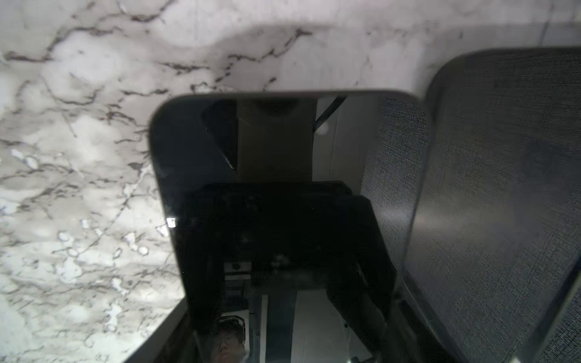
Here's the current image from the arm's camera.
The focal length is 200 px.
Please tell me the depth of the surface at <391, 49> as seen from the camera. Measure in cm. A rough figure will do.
7 cm

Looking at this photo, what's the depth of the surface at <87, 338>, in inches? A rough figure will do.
4 in

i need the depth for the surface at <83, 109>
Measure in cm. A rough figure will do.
7 cm

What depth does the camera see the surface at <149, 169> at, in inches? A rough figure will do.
3 in

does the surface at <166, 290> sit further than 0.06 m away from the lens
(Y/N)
Y

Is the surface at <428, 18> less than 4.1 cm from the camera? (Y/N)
N

